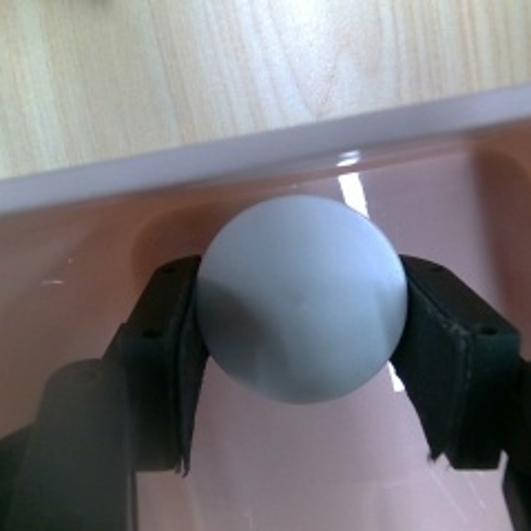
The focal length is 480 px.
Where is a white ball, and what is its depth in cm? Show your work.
Pixel: (302, 284)
Edge pixels: (198, 299), (405, 299)
Apparent size = 405 - 198 = 207 px
True size ~ 3.9 cm
Depth = focal length * true size / apparent size = 480 * 3.9 / 207 = 9.0 cm
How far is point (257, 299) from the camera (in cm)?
8.9
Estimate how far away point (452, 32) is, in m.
0.158
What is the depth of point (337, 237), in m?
0.089
